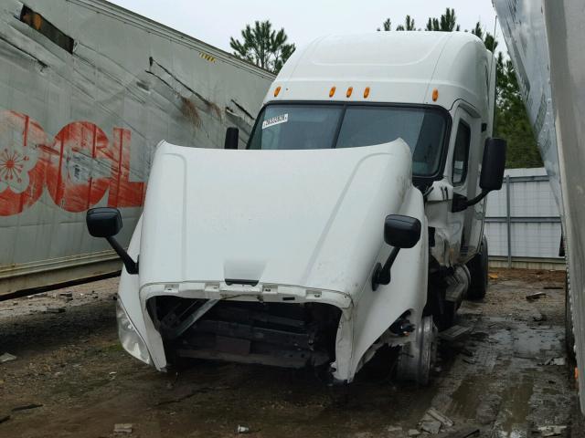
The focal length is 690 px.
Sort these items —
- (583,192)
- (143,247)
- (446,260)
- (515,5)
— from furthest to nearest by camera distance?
(446,260), (143,247), (515,5), (583,192)

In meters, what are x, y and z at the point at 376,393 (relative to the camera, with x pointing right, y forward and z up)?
(0.70, 5.75, -1.46)

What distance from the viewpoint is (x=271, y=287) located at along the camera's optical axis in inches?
176

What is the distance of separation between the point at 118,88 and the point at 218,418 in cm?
417

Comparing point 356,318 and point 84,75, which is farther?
point 84,75

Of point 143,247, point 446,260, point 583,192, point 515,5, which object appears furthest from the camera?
point 446,260

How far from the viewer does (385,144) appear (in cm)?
546

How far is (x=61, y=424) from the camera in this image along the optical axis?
16.6 feet

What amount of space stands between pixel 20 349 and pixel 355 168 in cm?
448

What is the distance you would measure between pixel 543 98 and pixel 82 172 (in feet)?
15.9

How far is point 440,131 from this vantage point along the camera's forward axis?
6.54 metres

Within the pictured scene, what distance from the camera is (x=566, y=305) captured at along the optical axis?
6.90 metres

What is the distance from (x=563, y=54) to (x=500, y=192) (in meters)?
12.7

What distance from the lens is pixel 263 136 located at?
22.5ft

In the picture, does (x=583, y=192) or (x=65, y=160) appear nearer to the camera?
(x=583, y=192)

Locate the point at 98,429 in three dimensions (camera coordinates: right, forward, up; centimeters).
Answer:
(-139, 493, -151)

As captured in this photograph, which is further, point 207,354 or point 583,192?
point 207,354

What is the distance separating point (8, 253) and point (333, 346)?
3361 millimetres

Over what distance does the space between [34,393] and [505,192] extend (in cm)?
1127

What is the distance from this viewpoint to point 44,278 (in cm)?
691

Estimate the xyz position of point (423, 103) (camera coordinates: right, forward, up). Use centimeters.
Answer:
(126, 662, 111)

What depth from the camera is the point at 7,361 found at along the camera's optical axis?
691 cm

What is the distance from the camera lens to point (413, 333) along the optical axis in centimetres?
513
